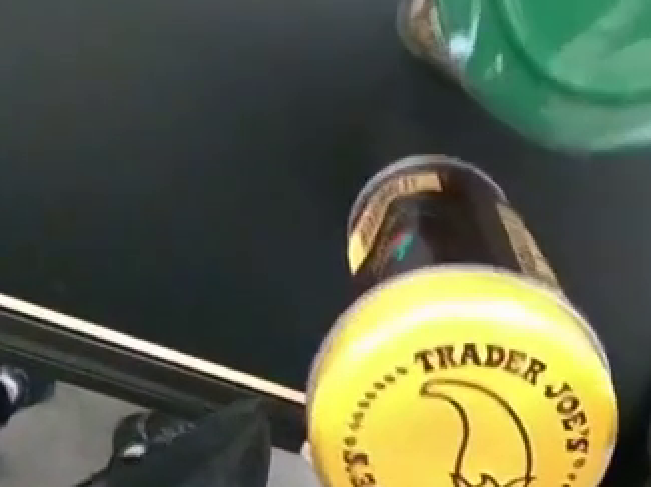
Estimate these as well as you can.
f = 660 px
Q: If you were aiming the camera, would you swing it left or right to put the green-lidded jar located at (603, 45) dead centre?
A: right
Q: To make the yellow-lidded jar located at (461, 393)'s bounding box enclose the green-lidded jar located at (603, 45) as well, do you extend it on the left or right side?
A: right
